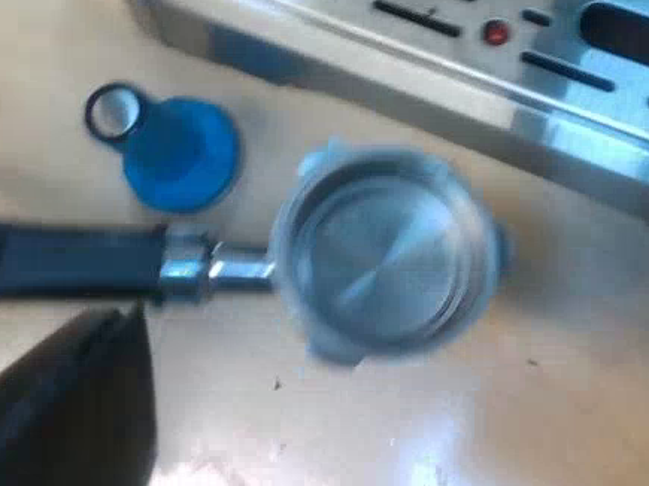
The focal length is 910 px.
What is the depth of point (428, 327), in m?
0.272
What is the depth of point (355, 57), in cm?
35.0
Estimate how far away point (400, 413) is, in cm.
36.3
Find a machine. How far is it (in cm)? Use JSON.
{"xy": [543, 26], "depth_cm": 33.9}
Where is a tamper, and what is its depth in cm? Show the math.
Position in the image: (176, 143)
Opposite edges: (147, 206), (172, 97)
Size in pixels = √((172 - 147)² + (206 - 97)²) = 112 px
Actual size ≈ 4.9 cm
Distance = focal length × actual size / size in pixels = 910 × 4.9 / 112 = 39.8 cm
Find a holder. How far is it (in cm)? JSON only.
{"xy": [388, 255], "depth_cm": 27.8}
